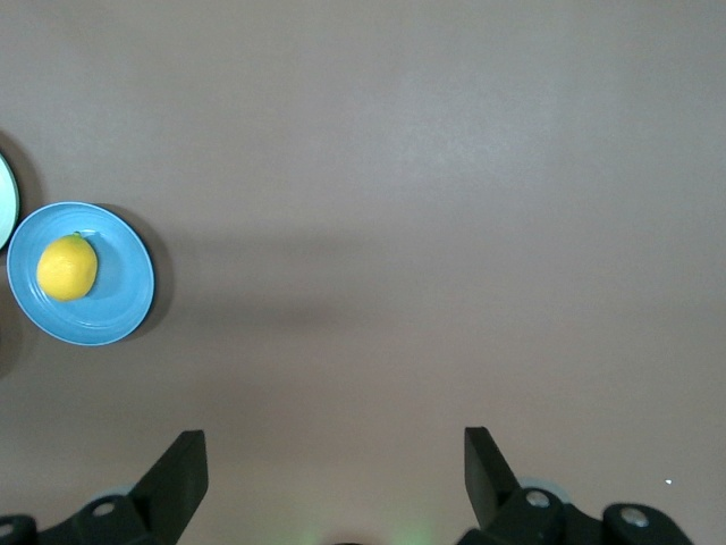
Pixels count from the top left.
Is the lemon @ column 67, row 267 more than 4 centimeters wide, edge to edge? Yes
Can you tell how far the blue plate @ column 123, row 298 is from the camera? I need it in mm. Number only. 599
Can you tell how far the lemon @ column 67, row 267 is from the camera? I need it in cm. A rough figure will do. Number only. 54
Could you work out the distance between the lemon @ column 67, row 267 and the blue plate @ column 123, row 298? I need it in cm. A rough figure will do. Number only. 8
